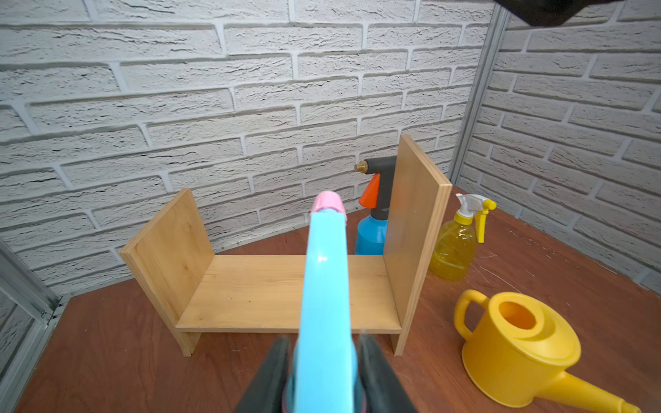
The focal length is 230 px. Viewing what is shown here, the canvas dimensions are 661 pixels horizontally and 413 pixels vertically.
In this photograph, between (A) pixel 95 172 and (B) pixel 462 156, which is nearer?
(A) pixel 95 172

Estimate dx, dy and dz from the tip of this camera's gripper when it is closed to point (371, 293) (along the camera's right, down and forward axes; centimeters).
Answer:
(7.6, 7.5, 29.1)

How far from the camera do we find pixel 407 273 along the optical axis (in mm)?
306

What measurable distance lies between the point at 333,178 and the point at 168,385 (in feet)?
1.75

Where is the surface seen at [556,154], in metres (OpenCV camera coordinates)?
(0.591, -0.140, 0.592)

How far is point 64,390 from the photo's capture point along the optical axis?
1.161 feet

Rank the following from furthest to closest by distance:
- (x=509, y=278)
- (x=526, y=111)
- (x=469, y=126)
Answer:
(x=469, y=126) > (x=526, y=111) > (x=509, y=278)

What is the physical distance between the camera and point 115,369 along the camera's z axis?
0.38 m

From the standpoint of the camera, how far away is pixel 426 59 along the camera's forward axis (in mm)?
605

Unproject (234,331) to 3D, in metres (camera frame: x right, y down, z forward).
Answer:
(-0.137, 0.167, 0.351)

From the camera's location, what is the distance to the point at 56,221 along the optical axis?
45.4cm

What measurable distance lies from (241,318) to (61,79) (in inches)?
17.76

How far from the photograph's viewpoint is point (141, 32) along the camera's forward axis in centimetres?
37.3

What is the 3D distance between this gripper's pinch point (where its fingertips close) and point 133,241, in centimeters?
30.6

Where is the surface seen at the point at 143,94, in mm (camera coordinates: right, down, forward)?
(-323, -198, 413)

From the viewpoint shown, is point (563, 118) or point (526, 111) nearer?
point (563, 118)

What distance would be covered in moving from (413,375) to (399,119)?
57.8cm

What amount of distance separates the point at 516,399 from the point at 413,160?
33.6cm

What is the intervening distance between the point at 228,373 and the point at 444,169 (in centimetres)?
85.4

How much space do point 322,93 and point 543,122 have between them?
1.893 ft

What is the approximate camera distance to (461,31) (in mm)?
606

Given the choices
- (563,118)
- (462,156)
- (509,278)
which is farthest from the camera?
(462,156)

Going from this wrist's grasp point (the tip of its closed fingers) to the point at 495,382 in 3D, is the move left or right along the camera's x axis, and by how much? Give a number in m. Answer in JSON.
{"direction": "right", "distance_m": 0.234}

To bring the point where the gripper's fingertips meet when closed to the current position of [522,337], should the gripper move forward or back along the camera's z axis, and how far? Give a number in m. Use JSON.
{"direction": "forward", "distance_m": 0.191}

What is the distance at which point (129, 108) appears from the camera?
0.41m

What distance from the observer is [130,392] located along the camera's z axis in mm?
350
